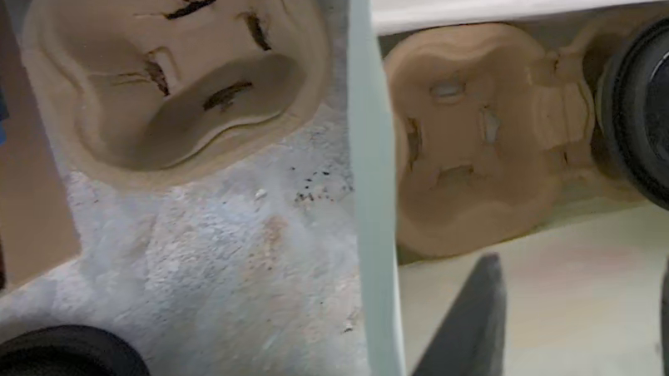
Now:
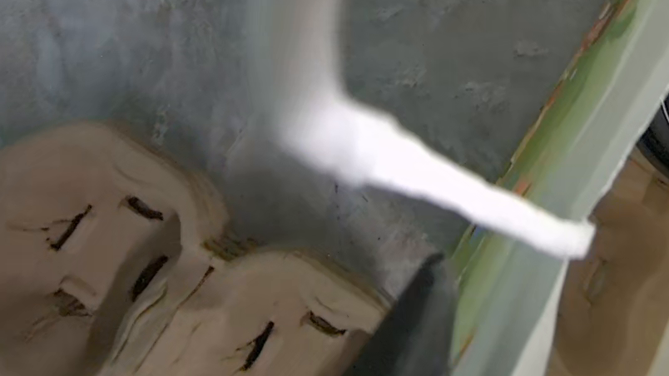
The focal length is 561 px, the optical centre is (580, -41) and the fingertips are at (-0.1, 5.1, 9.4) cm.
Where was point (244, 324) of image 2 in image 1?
out of view
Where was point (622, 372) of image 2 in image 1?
[440, 238]
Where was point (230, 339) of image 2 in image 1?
out of view
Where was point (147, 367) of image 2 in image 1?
out of view
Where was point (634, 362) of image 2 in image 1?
[453, 240]
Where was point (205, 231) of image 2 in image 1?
out of view
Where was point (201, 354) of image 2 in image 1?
out of view
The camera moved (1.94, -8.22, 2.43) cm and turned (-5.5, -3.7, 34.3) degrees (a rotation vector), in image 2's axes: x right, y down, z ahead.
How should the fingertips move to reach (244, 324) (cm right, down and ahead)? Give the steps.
In image 1: out of view, so can't triangulate
Depth ≈ 26.8 cm
Right of the camera ≈ -16.1 cm
Down from the camera ≈ 16.3 cm
Offset = (right, down, depth) − fingertips = (-16.1, 16.3, 26.8) − (-0.1, 5.1, 9.4) = (-16.0, 11.2, 17.4) cm
Between the fingers? no
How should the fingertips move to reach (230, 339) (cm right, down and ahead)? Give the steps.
In image 1: out of view, so can't triangulate
Depth ≈ 26.2 cm
Right of the camera ≈ -16.4 cm
Down from the camera ≈ 16.6 cm
Offset = (right, down, depth) − fingertips = (-16.4, 16.6, 26.2) − (-0.1, 5.1, 9.4) = (-16.3, 11.5, 16.8) cm
Between the fingers? no
